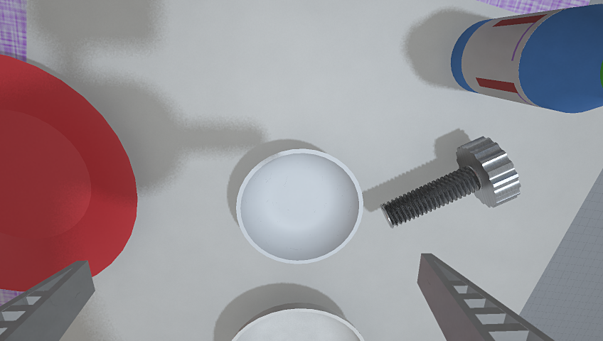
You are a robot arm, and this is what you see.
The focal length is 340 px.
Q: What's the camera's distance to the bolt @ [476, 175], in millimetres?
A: 232mm
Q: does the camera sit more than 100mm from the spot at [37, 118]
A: yep
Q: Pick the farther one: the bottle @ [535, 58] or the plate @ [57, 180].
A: the plate
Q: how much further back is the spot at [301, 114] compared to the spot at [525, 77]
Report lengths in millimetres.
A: 76mm
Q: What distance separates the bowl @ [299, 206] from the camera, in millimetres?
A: 262mm
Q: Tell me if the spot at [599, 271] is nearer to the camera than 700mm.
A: nope
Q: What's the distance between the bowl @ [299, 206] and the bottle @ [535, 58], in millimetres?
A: 171mm
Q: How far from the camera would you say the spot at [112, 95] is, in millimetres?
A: 230mm
